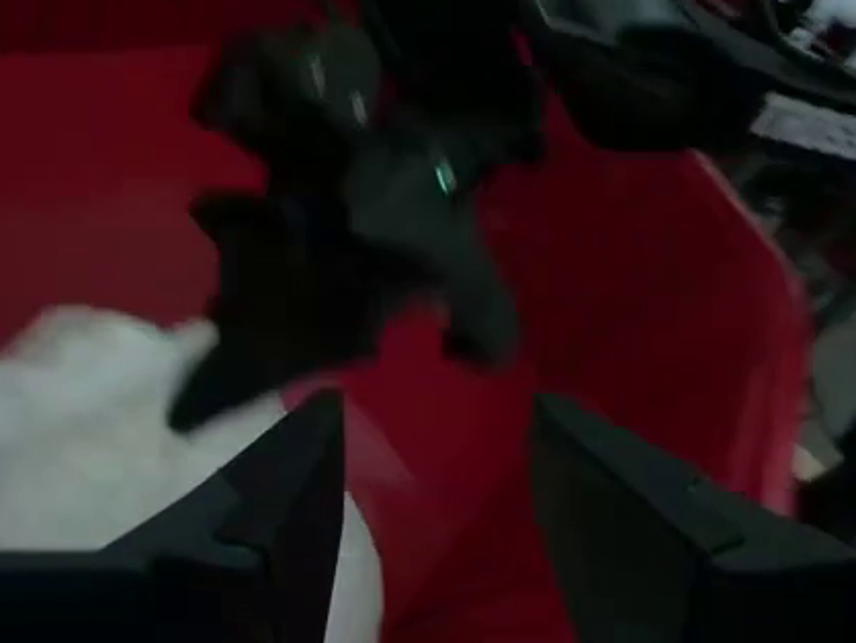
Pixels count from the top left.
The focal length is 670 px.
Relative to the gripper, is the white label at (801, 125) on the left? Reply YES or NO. NO
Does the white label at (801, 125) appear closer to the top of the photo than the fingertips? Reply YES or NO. YES.
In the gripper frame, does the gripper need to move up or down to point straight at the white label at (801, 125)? Move up.
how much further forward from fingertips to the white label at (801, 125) Around 8.1 in forward.
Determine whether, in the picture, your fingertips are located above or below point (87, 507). The fingertips appear above point (87, 507) in the picture.
